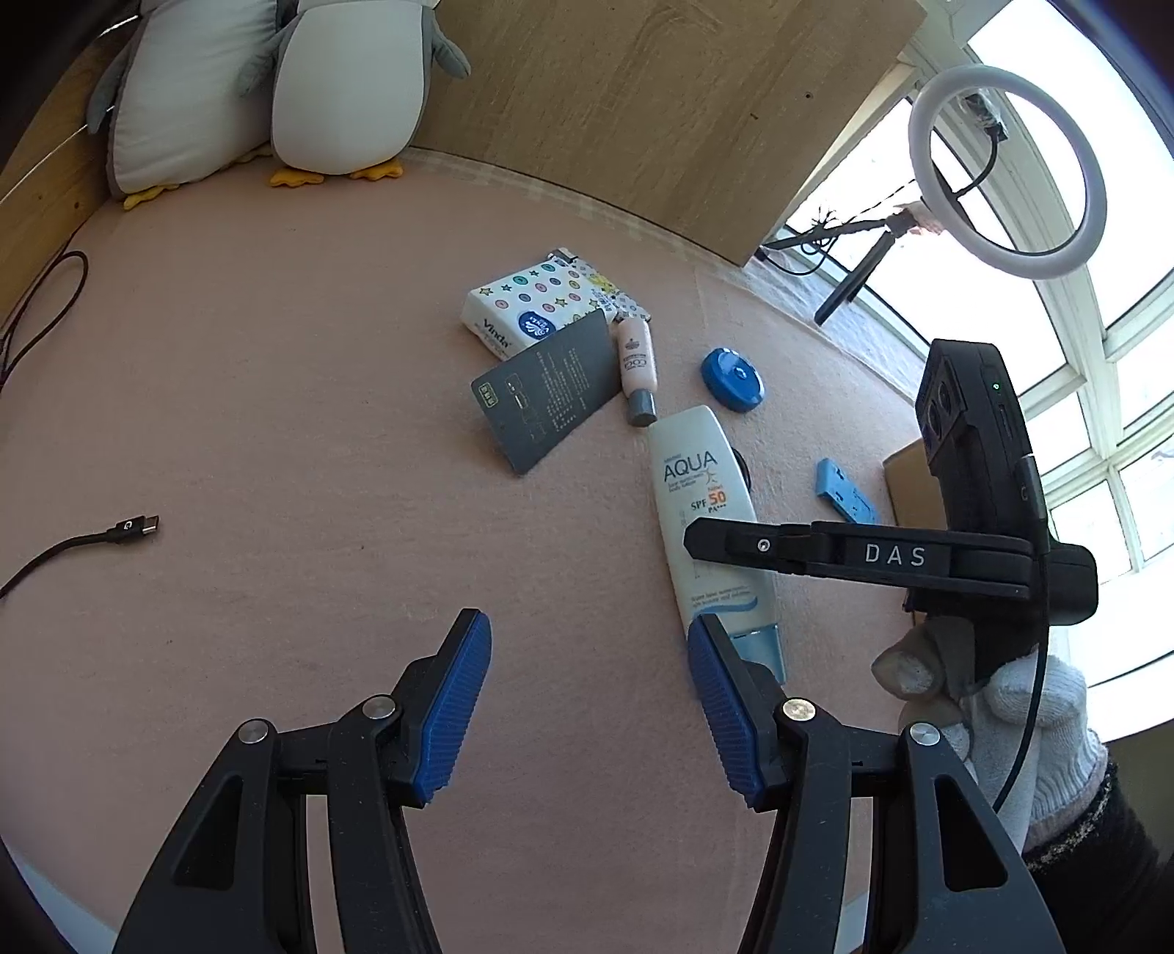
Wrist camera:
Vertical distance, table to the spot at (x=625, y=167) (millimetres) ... 40
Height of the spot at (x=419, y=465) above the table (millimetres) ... 0
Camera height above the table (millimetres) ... 179
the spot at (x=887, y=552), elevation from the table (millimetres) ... 109
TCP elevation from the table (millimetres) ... 57
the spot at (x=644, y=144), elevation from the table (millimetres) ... 68
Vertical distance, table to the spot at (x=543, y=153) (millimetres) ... 24
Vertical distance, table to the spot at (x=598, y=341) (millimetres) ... 19
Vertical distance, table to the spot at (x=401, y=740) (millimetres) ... 89
